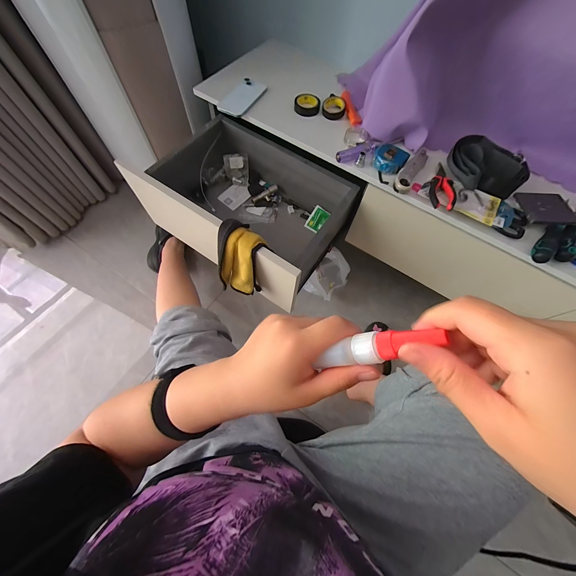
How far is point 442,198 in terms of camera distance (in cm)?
51.9

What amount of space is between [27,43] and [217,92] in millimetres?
540

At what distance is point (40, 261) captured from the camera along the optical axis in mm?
944

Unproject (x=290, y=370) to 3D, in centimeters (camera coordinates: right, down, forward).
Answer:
(0.2, 5.9, 18.2)

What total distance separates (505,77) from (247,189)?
24.41 inches

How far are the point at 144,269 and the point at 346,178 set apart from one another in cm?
77.9

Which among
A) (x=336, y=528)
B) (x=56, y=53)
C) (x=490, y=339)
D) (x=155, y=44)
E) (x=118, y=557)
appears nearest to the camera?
(x=490, y=339)

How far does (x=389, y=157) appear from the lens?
0.532 meters

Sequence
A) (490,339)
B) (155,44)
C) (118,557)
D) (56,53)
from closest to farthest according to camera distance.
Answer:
(490,339) → (118,557) → (56,53) → (155,44)

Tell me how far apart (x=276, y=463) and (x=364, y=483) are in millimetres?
133

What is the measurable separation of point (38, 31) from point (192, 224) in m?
0.696

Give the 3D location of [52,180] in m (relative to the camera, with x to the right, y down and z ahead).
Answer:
(-0.833, -0.380, 0.888)

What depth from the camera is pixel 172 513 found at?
0.183m

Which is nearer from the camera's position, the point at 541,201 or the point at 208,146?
the point at 541,201

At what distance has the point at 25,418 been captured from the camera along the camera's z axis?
2.246 feet

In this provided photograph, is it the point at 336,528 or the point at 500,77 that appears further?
the point at 500,77

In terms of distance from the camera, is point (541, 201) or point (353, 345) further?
point (541, 201)

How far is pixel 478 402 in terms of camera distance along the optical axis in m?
0.119

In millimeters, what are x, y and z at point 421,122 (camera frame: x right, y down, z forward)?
(281, -350, 530)

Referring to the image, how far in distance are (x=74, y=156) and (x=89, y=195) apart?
5.57 inches

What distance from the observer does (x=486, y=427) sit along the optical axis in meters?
0.116

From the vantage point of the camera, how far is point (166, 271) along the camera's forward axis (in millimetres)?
770

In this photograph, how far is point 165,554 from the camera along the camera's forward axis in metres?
0.166
